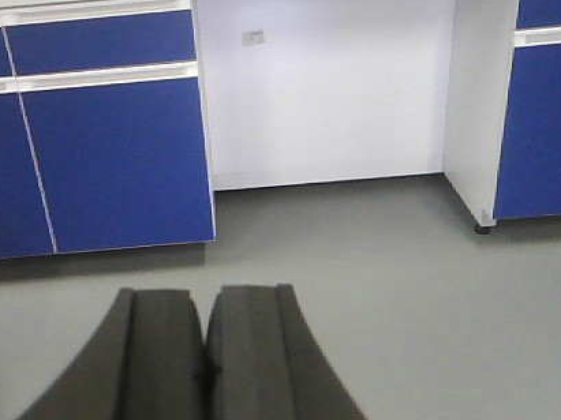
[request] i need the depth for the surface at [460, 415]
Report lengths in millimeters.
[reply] 1255 mm.
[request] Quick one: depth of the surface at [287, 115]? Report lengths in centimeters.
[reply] 184.2 cm.
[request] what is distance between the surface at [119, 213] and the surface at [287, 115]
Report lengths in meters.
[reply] 0.561 m.
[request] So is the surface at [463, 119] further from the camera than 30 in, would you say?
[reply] Yes.
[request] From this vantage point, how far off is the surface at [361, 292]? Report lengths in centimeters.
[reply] 155.7 cm.
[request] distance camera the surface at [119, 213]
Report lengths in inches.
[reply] 61.0 in.
